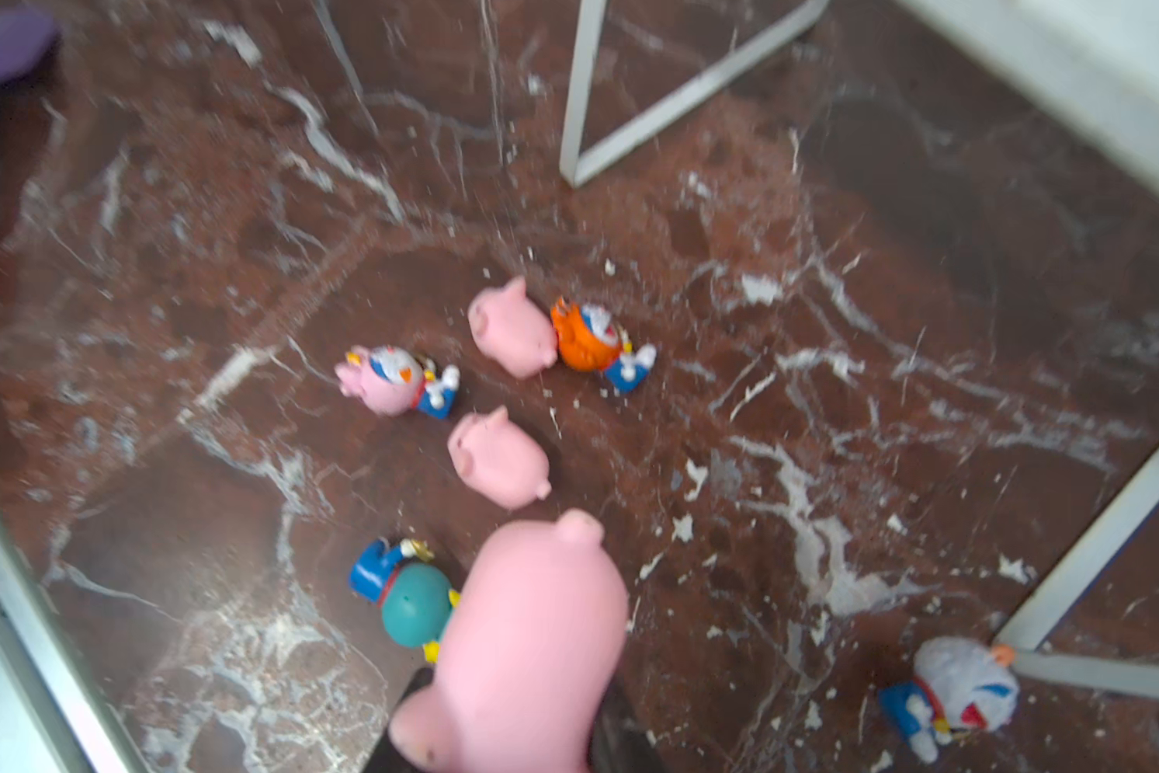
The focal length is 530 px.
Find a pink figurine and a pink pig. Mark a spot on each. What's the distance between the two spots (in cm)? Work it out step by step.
Pink figurine: at (501, 463), depth ≈ 22.1 cm
Pink pig: at (511, 331), depth ≈ 24.0 cm
Offset across the image ≈ 5.4 cm
Depth offset = 24.0 - 22.1 = 1.9 cm
Distance = sqrt(offset across the image^2 + depth offset^2) = sqrt(5.4^2 + 1.9^2) = 5.7 cm
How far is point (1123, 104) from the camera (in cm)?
10.6
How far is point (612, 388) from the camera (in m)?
0.257
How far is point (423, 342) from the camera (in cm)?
26.5
